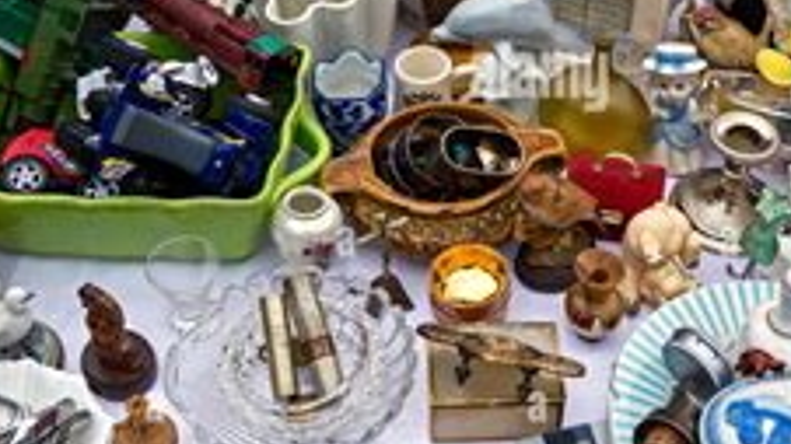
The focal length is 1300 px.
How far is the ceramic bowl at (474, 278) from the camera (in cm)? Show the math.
Endpoints: (428, 283), (511, 283)
Real span ≈ 6.5 cm
Span in pixels = 511 - 428 = 83 px
Depth = focal length * real span / span in pixels = 1300 * 6.5 / 83 = 101.8 cm
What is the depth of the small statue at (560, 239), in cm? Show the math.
Endpoints: (561, 172), (550, 293)
Real span ≈ 9.9 cm
Span in pixels = sqrt((561 - 550)^2 + (293 - 172)^2) = 121 px
Depth = focal length * real span / span in pixels = 1300 * 9.9 / 121 = 106.4 cm
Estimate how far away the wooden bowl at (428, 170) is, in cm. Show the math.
Endpoints: (330, 162), (562, 161)
Real span ≈ 18.5 cm
Span in pixels = sqrt((562 - 330)^2 + (162 - 161)^2) = 232 px
Depth = focal length * real span / span in pixels = 1300 * 18.5 / 232 = 103.7 cm
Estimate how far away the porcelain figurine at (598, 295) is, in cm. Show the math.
Endpoints: (597, 248), (597, 341)
Real span ≈ 7.2 cm
Span in pixels = 341 - 248 = 93 px
Depth = focal length * real span / span in pixels = 1300 * 7.2 / 93 = 100.6 cm
